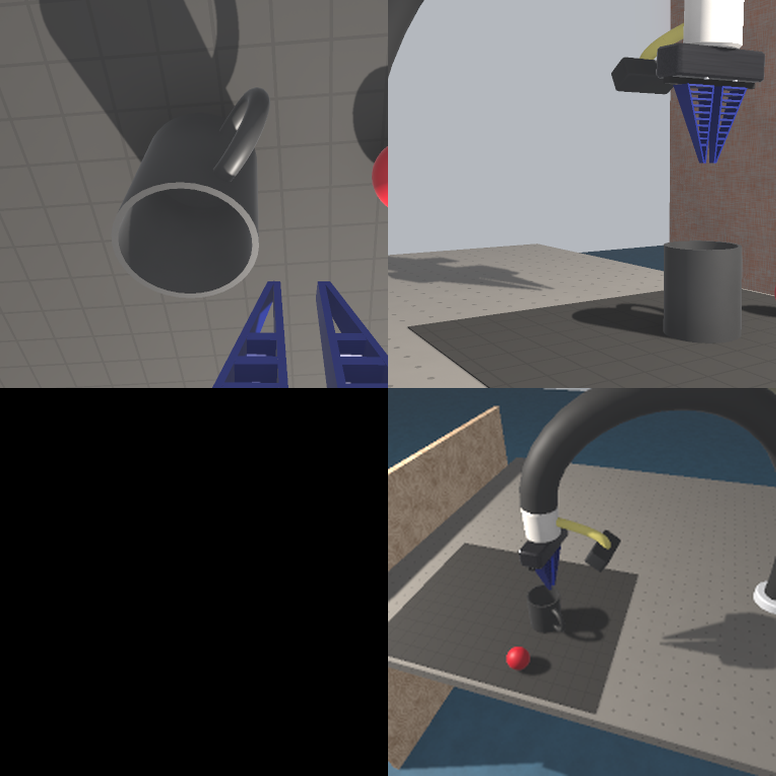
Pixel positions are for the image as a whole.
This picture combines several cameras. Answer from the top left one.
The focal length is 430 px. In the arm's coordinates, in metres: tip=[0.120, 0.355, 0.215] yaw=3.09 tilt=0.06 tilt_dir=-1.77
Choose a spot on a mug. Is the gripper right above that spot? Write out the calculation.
Mug: at (190, 222)
Where the gripper would land: (273, 94)
Gap right in the image ≈ -0.049 m
Gap up in the image ≈ -0.074 m
Image right, in the arm's axes = (cos(yaw), sin(yaw)) = (cos(3.09), sin(3.09)) = (-0.999, 0.052)
Image up, in the arm's axes = (-sin(yaw), cos(yaw)) = (-0.052, -0.999)
Move = gap right × image right + gap up × image up = -0.049 × (-0.999, 0.052) + (-0.074) × (-0.052, -0.999) = (0.053, 0.071) m
Goal = tip + move = (0.120, 0.355) + (0.053, 0.071) = (0.173, 0.426) m
Length of the move = √(0.053² + 0.071²) = 0.089 m
Lined up (within 0.02 m)? 0.089 ≥ 0.02, so no
